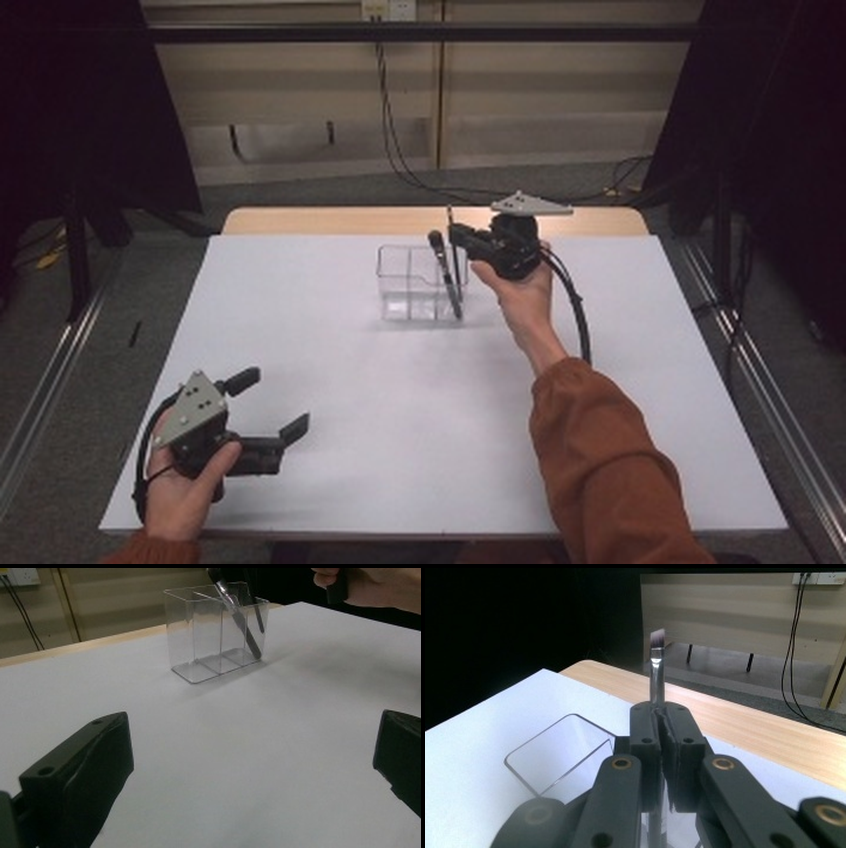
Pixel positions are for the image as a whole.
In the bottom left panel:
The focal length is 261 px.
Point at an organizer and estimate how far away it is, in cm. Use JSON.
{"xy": [200, 645], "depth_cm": 30.0}
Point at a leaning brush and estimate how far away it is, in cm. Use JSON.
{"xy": [237, 611], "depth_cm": 31.1}
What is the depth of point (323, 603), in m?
1.151
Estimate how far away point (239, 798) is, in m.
0.193
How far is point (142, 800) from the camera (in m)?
0.188
